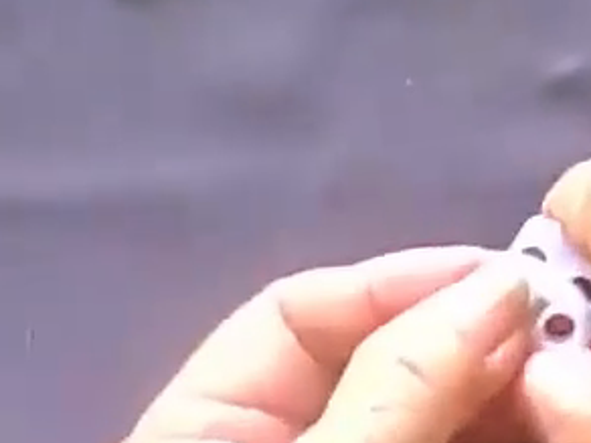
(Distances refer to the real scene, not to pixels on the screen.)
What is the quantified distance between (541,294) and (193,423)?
0.07m

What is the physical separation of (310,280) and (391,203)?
0.03 metres

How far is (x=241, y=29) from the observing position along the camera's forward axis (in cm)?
27.0

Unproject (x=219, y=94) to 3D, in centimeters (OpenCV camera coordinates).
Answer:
(-1.5, -2.6, 27.0)

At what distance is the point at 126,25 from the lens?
274 mm

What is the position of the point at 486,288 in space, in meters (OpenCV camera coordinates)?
(0.033, 0.011, 0.221)

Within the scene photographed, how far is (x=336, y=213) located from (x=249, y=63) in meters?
0.04

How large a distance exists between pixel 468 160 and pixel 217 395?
0.235 feet

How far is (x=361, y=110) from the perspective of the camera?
0.877 ft

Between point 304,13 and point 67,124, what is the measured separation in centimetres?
5.4

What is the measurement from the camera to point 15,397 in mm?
268

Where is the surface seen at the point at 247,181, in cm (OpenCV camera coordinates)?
(-1.0, -0.8, 26.9)

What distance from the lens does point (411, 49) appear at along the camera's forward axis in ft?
0.88

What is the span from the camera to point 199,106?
271 mm

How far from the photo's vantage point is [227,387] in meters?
0.24

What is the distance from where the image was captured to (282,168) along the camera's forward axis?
10.54 inches

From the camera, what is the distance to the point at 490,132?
0.27 metres

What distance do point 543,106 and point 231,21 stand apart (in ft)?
0.22
